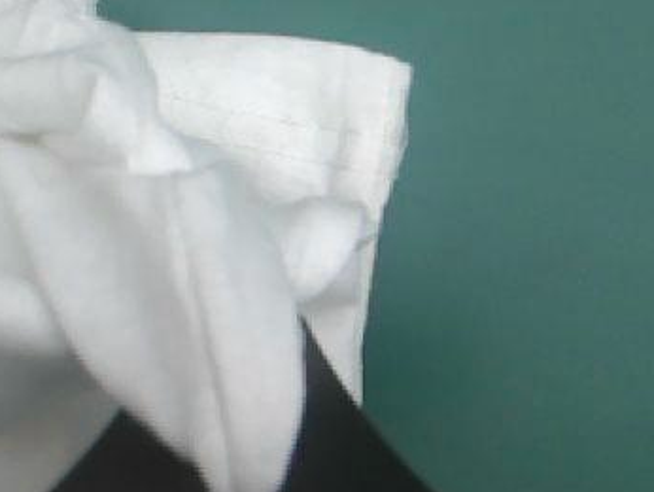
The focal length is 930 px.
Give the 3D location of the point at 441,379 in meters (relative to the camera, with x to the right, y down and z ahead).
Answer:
(0.022, 0.026, 0.191)

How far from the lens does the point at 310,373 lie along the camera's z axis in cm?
10.3

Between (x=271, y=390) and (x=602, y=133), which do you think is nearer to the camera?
(x=271, y=390)

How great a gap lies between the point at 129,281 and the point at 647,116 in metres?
0.127

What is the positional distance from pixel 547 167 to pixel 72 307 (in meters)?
0.114

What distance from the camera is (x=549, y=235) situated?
19.3 centimetres

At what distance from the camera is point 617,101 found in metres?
0.194

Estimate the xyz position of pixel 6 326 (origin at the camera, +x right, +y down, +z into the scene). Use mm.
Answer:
(-41, 10, 118)

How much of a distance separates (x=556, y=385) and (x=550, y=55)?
0.065 meters

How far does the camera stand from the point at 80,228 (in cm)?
11.3

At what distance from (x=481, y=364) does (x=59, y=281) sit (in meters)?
0.103

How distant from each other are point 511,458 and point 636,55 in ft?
0.275

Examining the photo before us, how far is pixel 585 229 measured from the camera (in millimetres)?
194

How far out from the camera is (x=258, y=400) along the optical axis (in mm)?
95

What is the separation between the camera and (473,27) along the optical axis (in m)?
0.191

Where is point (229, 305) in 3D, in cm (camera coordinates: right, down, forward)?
(-1.1, 0.7, 10.3)

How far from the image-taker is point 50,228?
115 millimetres

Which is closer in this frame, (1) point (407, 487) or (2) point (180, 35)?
(1) point (407, 487)

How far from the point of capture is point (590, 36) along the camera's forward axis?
194mm
